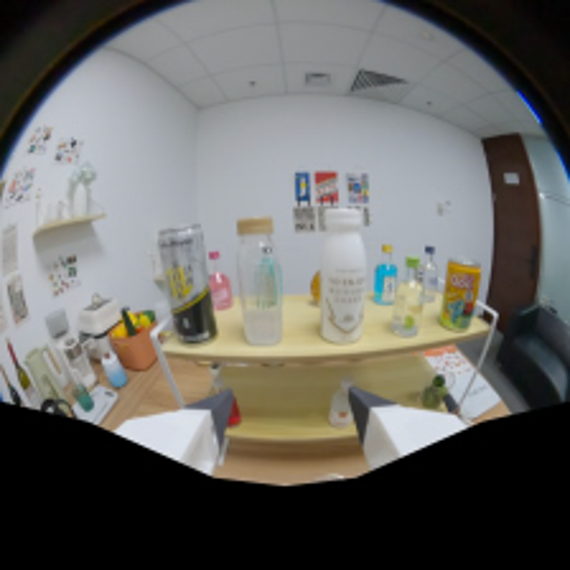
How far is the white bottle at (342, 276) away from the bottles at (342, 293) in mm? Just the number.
19
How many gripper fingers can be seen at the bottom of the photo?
There are two gripper fingers.
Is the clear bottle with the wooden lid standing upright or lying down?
Standing upright
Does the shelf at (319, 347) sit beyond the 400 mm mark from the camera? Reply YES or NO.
NO.
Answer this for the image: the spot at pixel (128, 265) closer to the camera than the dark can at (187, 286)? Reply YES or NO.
NO.
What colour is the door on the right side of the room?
Dark brown
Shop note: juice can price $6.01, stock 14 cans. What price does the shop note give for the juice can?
The shop note gives a price of $6.01 for the juice can.
